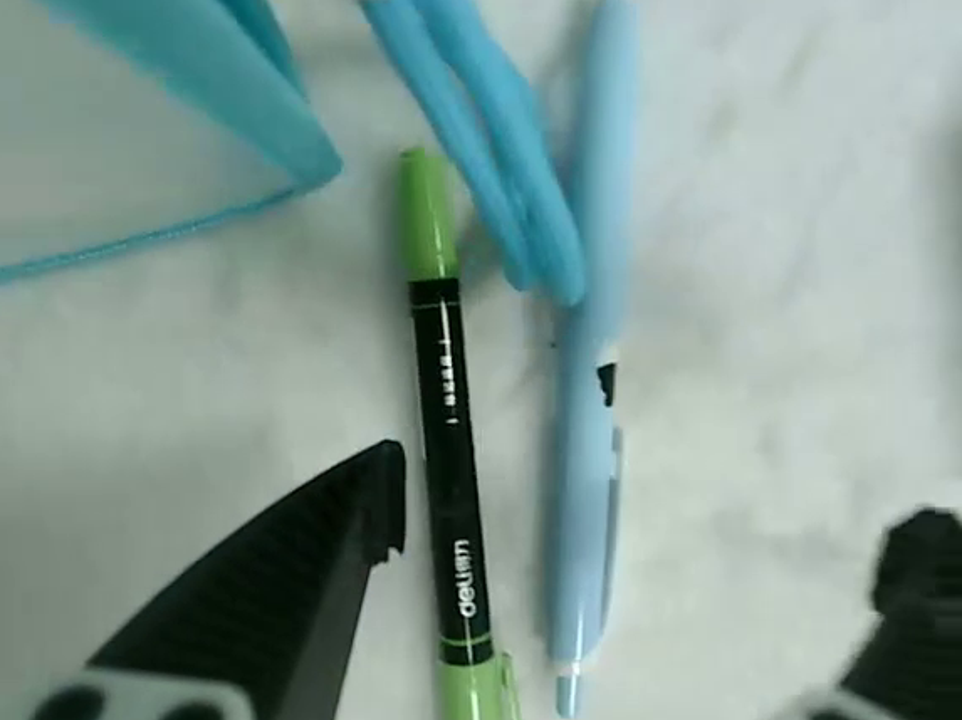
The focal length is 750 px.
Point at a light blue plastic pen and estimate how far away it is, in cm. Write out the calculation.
Location: (601, 170)
Edge pixels: (559, 346), (616, 349)
Apparent size = sqrt((616 - 559)^2 + (349 - 346)^2) = 57 px
Physical size: about 1.2 cm
Depth = focal length * physical size / apparent size = 750 * 1.2 / 57 = 15.8 cm
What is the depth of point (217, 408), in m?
0.16
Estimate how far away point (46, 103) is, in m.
0.15
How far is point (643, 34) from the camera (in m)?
0.15
